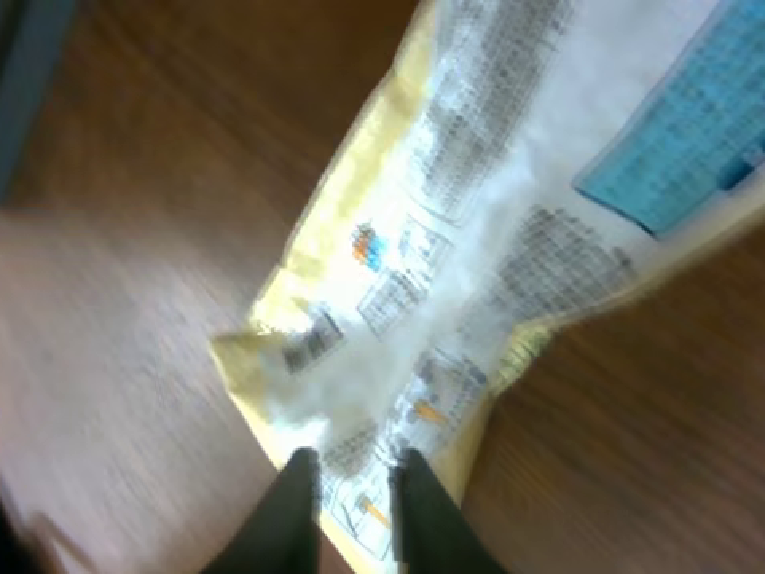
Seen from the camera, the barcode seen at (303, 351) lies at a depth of 0.199 m.
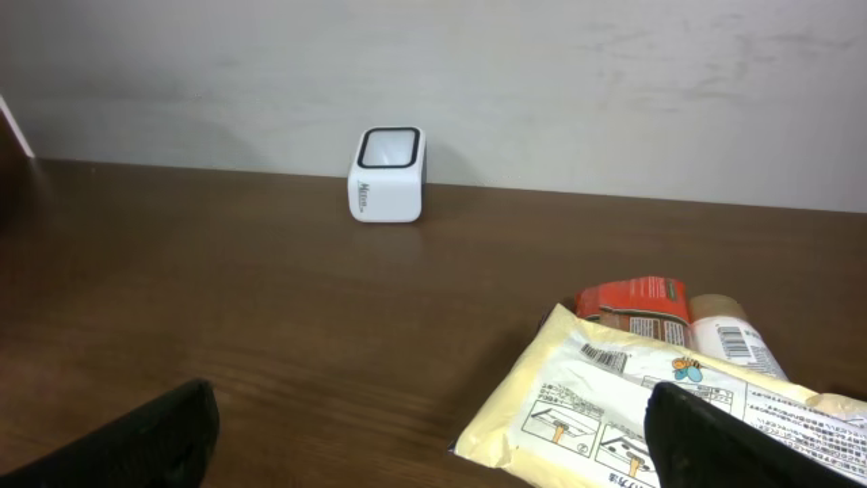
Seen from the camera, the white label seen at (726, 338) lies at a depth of 0.278 m.
